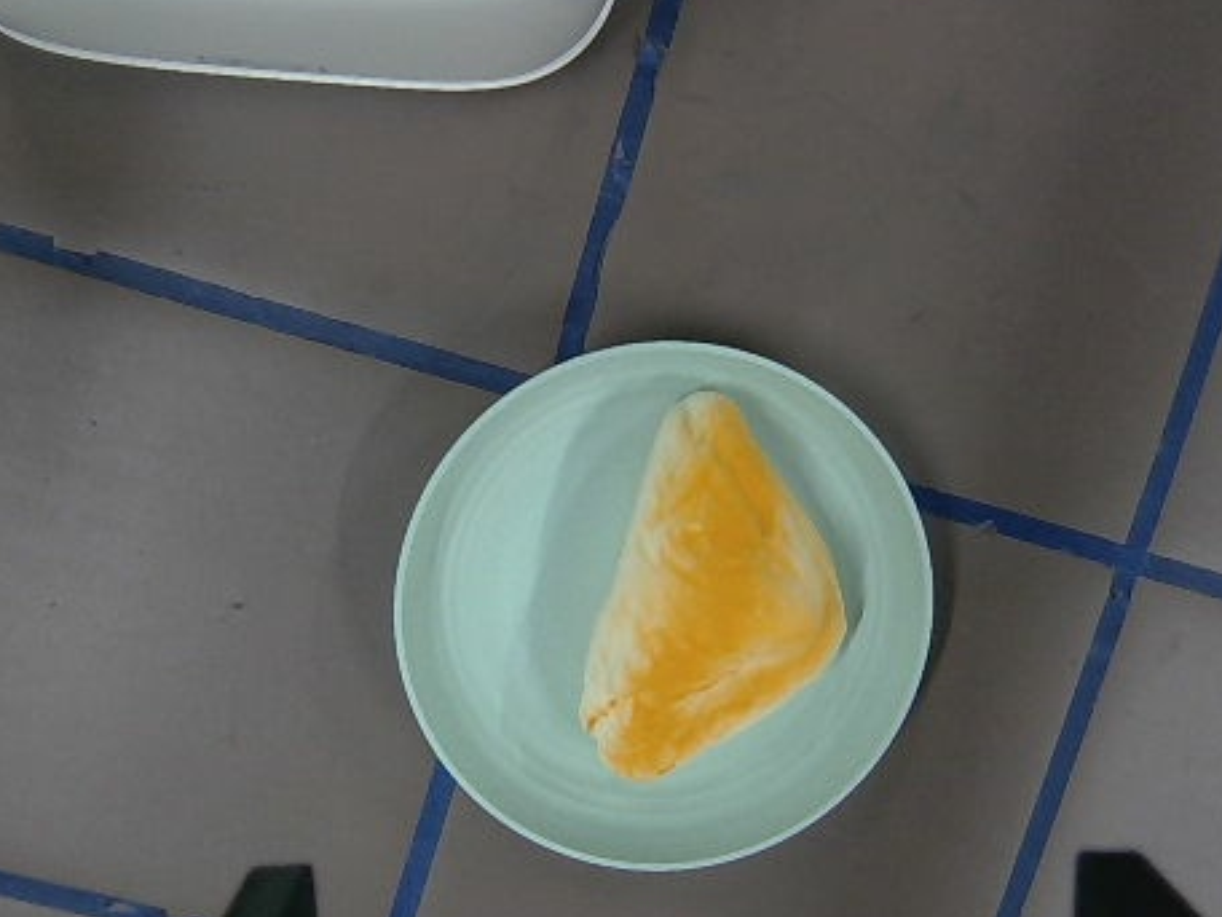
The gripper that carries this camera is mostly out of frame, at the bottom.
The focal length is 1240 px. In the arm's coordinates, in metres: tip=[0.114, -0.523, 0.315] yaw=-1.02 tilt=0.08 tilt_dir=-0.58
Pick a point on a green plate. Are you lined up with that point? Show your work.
Green plate: pixel (515, 534)
Going straight down, the gripper lands at: (573, 540)
Offset right in the picture ≈ -0.022 m
Offset up in the picture ≈ 0.003 m
Picture right, in the arm's axes = (cos(yaw), sin(yaw)) = (cos(-1.02), sin(-1.02)) = (0.523, -0.852)
Picture up, in the arm's axes = (-sin(yaw), cos(yaw)) = (0.852, 0.523)
Move = offset right · picture right + offset up · picture up = -0.022 · (0.523, -0.852) + 0.003 · (0.852, 0.523) = (-0.009, 0.020) m
Goal = tip + move = (0.114, -0.523) + (-0.009, 0.020) = (0.105, -0.503) m
Length of the move = √((-0.009)² + 0.020²) = 0.022 m
Lined up (within 0.02 m)? 0.022 ≥ 0.02, so no
